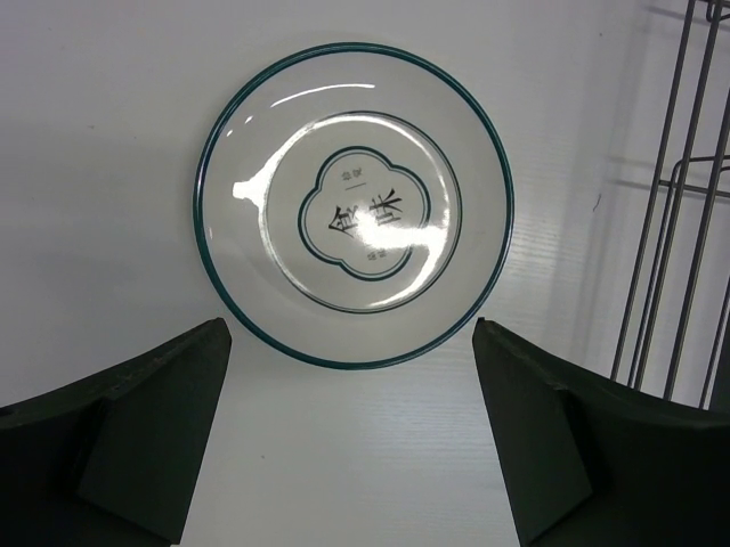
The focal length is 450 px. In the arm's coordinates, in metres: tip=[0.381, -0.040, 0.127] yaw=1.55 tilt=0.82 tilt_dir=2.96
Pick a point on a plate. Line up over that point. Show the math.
Plate: at (354, 198)
Spot straight below the gripper: (322, 292)
Error right in the image ≈ 0.019 m
Error up in the image ≈ 0.054 m
Image right, in the arm's axes = (cos(yaw), sin(yaw)) = (cos(1.55), sin(1.55)) = (0.021, 1.000)
Image up, in the arm's axes = (-sin(yaw), cos(yaw)) = (-1.000, 0.021)
Move = error right × image right + error up × image up = 0.019 × (0.021, 1.000) + 0.054 × (-1.000, 0.021) = (-0.054, 0.020) m
Goal = tip + move = (0.381, -0.040) + (-0.054, 0.020) = (0.327, -0.020) m
Length of the move = √((-0.054)² + 0.020²) = 0.058 m
Already lined up (within 0.02 m)? 0.058 ≥ 0.02, so no
